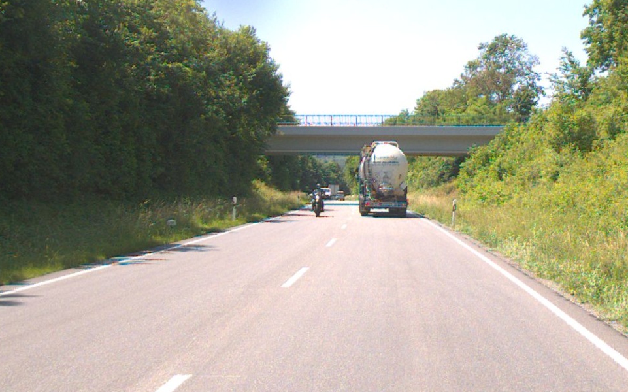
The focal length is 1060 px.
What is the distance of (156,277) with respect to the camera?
729 inches

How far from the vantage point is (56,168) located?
1323 inches

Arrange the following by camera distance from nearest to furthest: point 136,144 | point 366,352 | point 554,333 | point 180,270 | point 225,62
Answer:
point 366,352 < point 554,333 < point 180,270 < point 136,144 < point 225,62

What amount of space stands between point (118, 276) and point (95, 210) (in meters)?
18.9

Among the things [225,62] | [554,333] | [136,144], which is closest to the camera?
[554,333]

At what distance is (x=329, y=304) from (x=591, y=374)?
18.9 ft

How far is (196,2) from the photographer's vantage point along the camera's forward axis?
166ft

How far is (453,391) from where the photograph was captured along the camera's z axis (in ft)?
25.9

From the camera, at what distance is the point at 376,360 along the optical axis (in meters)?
9.37

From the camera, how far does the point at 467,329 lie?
11.4 m

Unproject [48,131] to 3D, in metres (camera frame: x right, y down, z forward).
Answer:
(-8.07, -1.88, 33.25)

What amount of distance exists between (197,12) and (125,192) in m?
10.2

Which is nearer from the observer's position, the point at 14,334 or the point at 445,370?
the point at 445,370

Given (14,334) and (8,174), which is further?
(8,174)

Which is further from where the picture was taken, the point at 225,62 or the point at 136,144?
the point at 225,62

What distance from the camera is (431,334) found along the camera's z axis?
11031mm

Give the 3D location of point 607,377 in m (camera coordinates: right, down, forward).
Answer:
(2.38, 1.41, 8.41)

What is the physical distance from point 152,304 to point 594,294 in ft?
19.9

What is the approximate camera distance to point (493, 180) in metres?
73.4

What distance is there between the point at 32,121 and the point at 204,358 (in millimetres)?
22799

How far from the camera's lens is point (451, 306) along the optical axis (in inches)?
540

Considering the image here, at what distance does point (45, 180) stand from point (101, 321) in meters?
21.7

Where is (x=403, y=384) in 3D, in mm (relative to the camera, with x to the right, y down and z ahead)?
(704, 1417, 8313)
